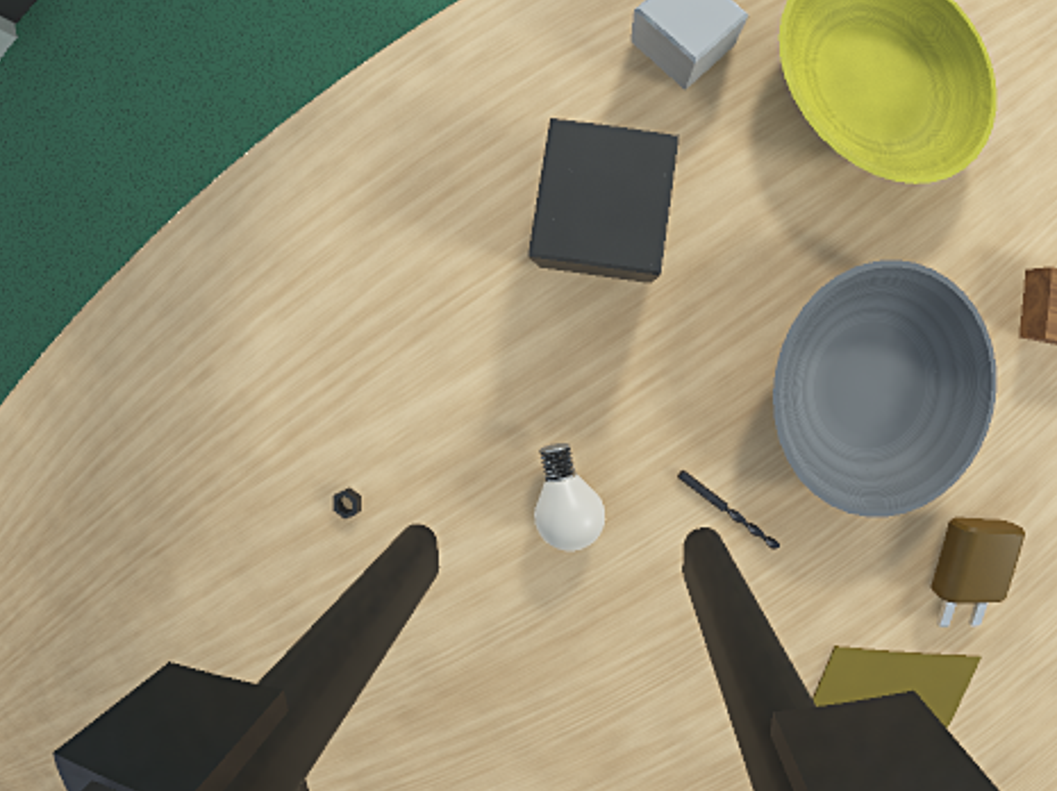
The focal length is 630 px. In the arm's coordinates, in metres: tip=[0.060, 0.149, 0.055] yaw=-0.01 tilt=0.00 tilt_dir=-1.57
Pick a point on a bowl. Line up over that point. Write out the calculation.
Bowl: pixel (885, 387)
Where the gripper would land: (577, 451)
Offset right in the image: about 0.146 m
Offset up in the image: about 0.027 m
Image right, in the arm's axes = (cos(yaw), sin(yaw)) = (cos(-0.01), sin(-0.01)) = (1.000, -0.010)
Image up, in the arm's axes = (-sin(yaw), cos(yaw)) = (0.010, 1.000)
Move = offset right * image right + offset up * image up = 0.146 * (1.000, -0.010) + 0.027 * (0.010, 1.000) = (0.146, 0.026) m
New position = tip + move = (0.060, 0.149) + (0.146, 0.026) = (0.206, 0.175) m
Length of the move = sqrt(0.146^2 + 0.026^2) = 0.148 m
Lined up before the move (within 0.02 m)? 0.148 >= 0.02, so no
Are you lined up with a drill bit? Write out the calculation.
Drill bit: pixel (723, 508)
Where the gripper would land: (577, 451)
Offset right in the image: about 0.067 m
Offset up in the image: about -0.026 m
Image right, in the arm's axes = (cos(yaw), sin(yaw)) = (cos(-0.01), sin(-0.01)) = (1.000, -0.010)
Image up, in the arm's axes = (-sin(yaw), cos(yaw)) = (0.010, 1.000)
Move = offset right * image right + offset up * image up = 0.067 * (1.000, -0.010) + (-0.026) * (0.010, 1.000) = (0.067, -0.027) m
New position = tip + move = (0.060, 0.149) + (0.067, -0.027) = (0.127, 0.122) m
Length of the move = sqrt(0.067^2 + (-0.027)^2) = 0.072 m
Lined up (within 0.02 m)? 0.072 >= 0.02, so no
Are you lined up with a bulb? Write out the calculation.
Bulb: pixel (567, 503)
Where the gripper would land: (577, 451)
Offset right in the image: about -0.003 m
Offset up in the image: about -0.016 m
Image right, in the arm's axes = (cos(yaw), sin(yaw)) = (cos(-0.01), sin(-0.01)) = (1.000, -0.010)
Image up, in the arm's axes = (-sin(yaw), cos(yaw)) = (0.010, 1.000)
Move = offset right * image right + offset up * image up = -0.003 * (1.000, -0.010) + (-0.016) * (0.010, 1.000) = (-0.003, -0.016) m
New position = tip + move = (0.060, 0.149) + (-0.003, -0.016) = (0.057, 0.133) m
Length of the move = sqrt((-0.003)^2 + (-0.016)^2) = 0.016 m
Lined up (within 0.02 m)? 0.016 < 0.02, so yes
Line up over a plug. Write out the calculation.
Plug: pixel (976, 564)
Where the gripper would land: (577, 451)
Offset right in the image: about 0.197 m
Offset up in the image: about -0.062 m
Image right, in the arm's axes = (cos(yaw), sin(yaw)) = (cos(-0.01), sin(-0.01)) = (1.000, -0.010)
Image up, in the arm's axes = (-sin(yaw), cos(yaw)) = (0.010, 1.000)
Move = offset right * image right + offset up * image up = 0.197 * (1.000, -0.010) + (-0.062) * (0.010, 1.000) = (0.196, -0.064) m
New position = tip + move = (0.060, 0.149) + (0.196, -0.064) = (0.256, 0.085) m
Length of the move = sqrt(0.196^2 + (-0.064)^2) = 0.206 m
Lined up before the move (within 0.02 m)? 0.206 >= 0.02, so no
